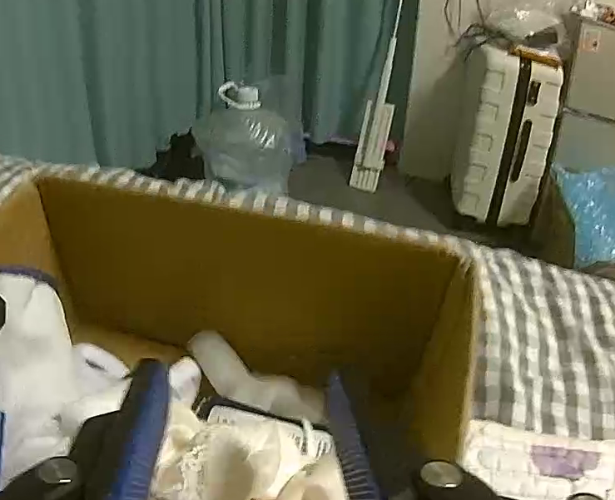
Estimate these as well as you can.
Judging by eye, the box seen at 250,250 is 0.2 meters from the camera.
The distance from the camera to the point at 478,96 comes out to 1.5 meters.
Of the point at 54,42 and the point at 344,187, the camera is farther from the point at 344,187.
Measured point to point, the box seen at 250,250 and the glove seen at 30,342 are 0.1 meters apart.
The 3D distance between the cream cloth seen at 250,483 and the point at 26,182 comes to 0.2 meters.
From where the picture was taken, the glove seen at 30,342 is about 0.2 meters away.
